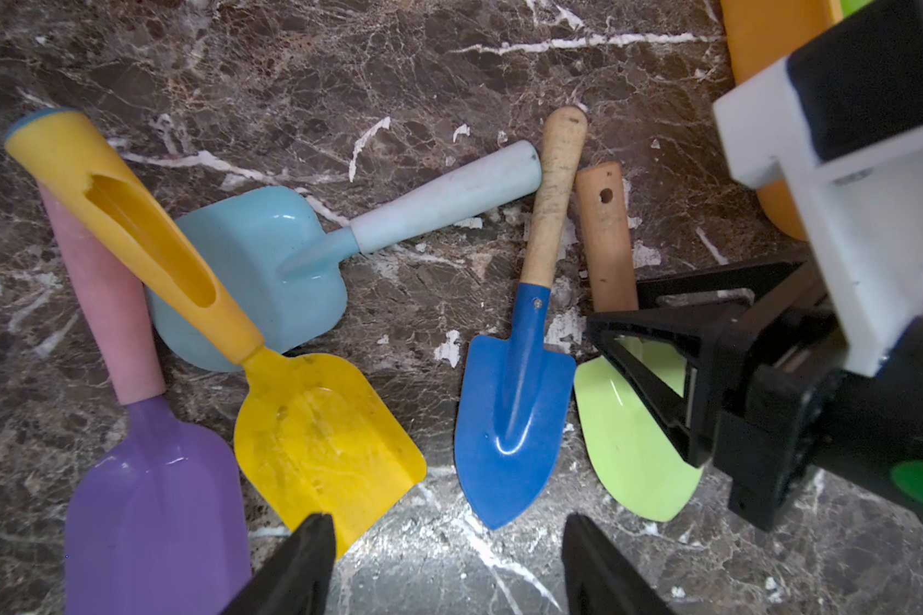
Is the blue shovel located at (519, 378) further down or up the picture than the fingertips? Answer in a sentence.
In the picture, the blue shovel located at (519, 378) appears further up.
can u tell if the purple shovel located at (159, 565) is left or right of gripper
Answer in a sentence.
To line up with the purple shovel located at (159, 565), the gripper must shift left.
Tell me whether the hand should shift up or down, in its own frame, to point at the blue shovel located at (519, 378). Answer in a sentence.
In the tool frame, pointing straight at the blue shovel located at (519, 378) requires the gripper to move down.
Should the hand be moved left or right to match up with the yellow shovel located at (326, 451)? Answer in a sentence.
The side of the gripper that the yellow shovel located at (326, 451) is on is the left.
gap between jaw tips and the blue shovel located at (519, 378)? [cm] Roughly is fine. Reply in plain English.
Straight-line range from the fingertips to the blue shovel located at (519, 378): 11 cm.
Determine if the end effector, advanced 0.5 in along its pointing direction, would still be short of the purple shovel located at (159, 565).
yes
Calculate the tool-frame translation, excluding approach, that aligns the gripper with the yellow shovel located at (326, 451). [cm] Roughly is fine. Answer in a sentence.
The in-plane displacement from the gripper axis to the yellow shovel located at (326, 451) amounts to 6 cm to the left and 5 cm down.
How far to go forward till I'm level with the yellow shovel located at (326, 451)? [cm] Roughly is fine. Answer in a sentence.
The approach-axis offset between the TCP and the yellow shovel located at (326, 451) is 8 cm.
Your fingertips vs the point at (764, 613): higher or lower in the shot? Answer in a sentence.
The fingertips are higher in the shot.
